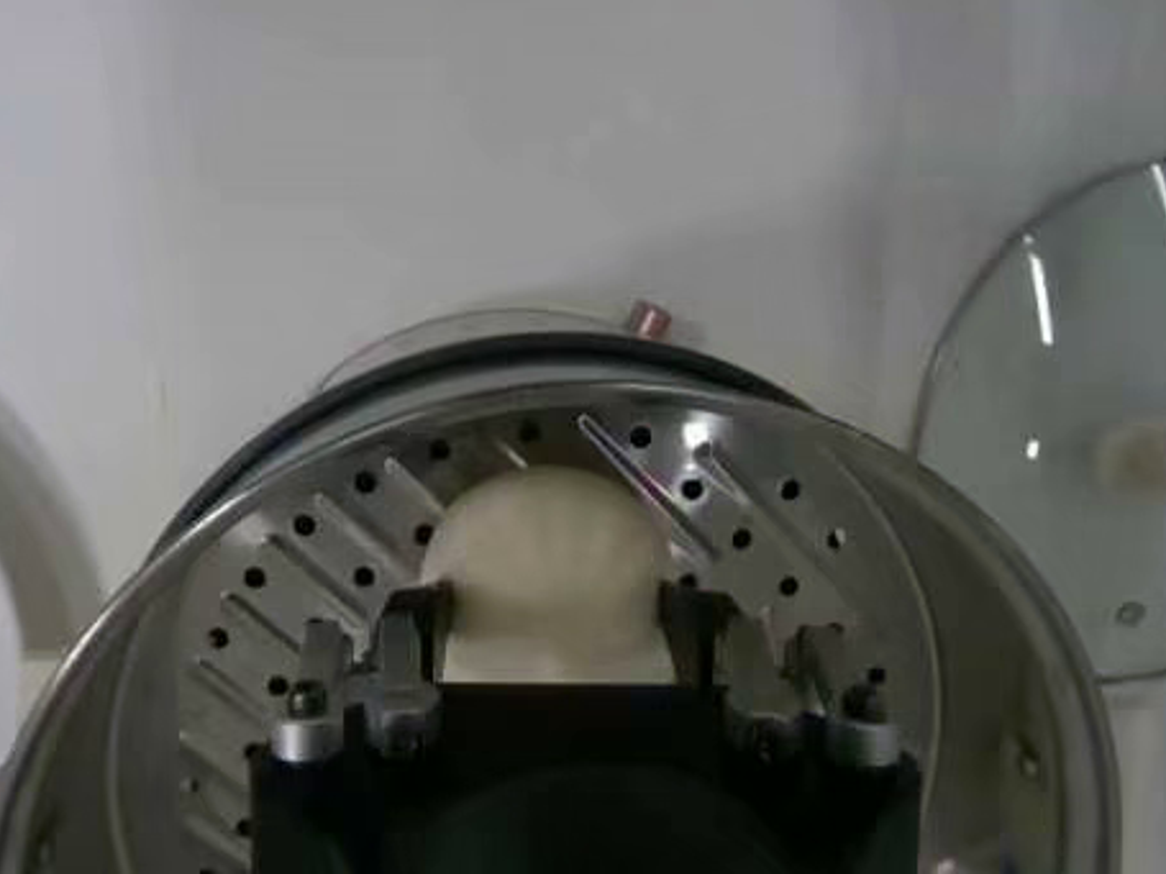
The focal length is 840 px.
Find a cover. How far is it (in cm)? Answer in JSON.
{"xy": [1126, 419], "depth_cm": 43.5}
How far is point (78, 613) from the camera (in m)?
0.40
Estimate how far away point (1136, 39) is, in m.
0.40
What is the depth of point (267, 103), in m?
0.36
